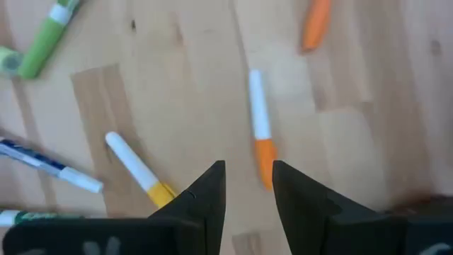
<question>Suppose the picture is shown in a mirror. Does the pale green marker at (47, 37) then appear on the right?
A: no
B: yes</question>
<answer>B</answer>
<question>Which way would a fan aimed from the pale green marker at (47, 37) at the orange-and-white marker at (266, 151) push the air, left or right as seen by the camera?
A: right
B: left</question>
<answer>A</answer>
